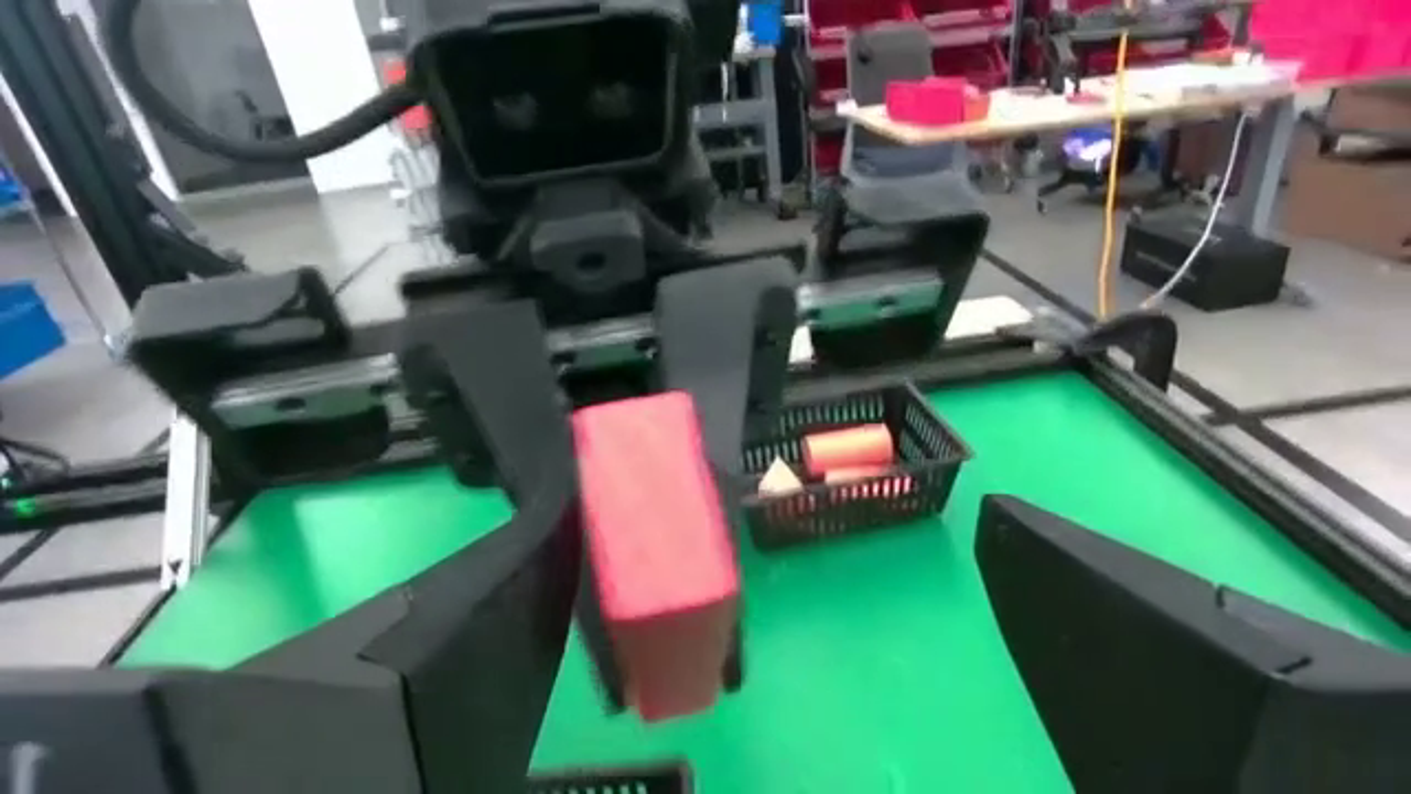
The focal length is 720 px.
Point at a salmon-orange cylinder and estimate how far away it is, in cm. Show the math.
Pixel: (849, 448)
Edge pixels: (806, 456), (890, 442)
Size in pixels = sqrt((890 - 806)**2 + (456 - 442)**2) = 85 px
Real size ~ 6.1 cm
Distance = focal length * real size / size in pixels = 720 * 6.1 / 85 = 51.7 cm
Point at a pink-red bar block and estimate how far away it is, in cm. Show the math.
Pixel: (653, 510)
Edge pixels: (594, 570), (731, 540)
Size in pixels = sqrt((731 - 594)**2 + (570 - 540)**2) = 140 px
Real size ~ 1.9 cm
Distance = focal length * real size / size in pixels = 720 * 1.9 / 140 = 9.8 cm
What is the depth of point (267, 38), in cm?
435.7
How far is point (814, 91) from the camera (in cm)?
458.6
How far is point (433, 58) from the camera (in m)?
0.128
